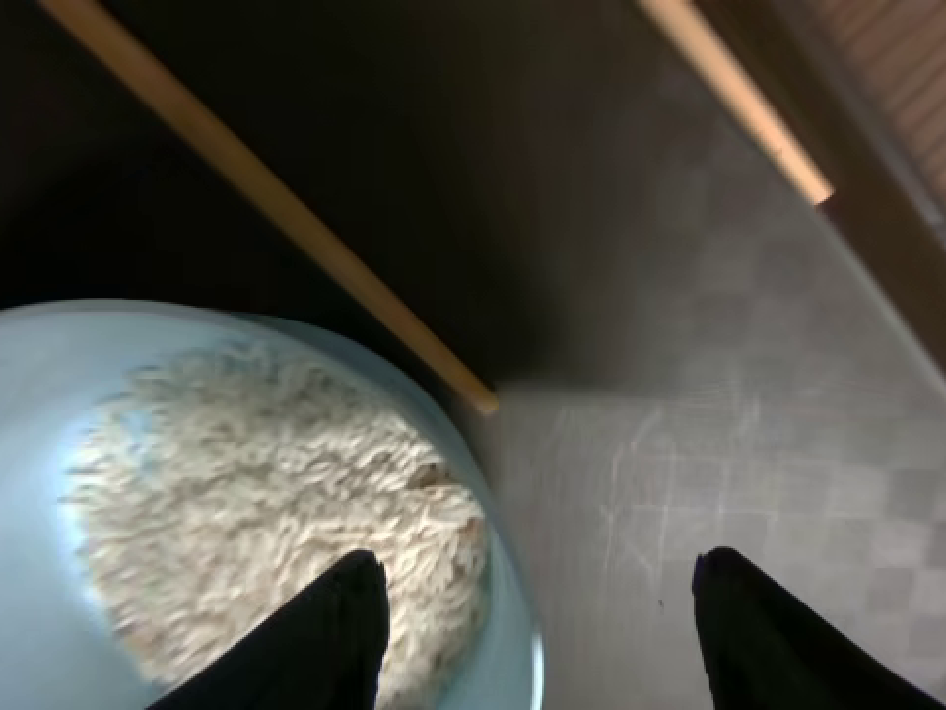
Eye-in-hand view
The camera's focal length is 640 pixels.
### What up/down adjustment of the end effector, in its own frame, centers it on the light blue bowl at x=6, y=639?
Down by 1.3 inches.

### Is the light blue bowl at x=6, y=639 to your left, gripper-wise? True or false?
True.

